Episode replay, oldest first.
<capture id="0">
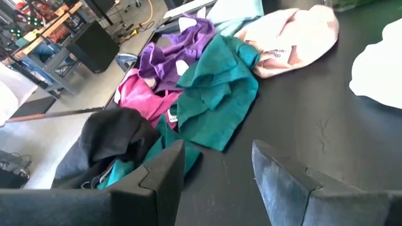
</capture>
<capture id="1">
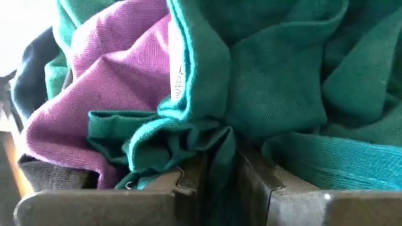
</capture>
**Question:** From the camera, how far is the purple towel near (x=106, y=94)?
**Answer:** 9.4 cm

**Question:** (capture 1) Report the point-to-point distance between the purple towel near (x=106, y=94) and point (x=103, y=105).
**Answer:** 0.5 cm

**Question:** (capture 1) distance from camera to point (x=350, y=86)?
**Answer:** 8.8 cm

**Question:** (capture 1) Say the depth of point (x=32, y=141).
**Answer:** 8.5 cm

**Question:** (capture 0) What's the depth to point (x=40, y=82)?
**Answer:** 321.6 cm

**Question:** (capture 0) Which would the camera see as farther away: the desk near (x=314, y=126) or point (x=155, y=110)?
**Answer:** point (x=155, y=110)

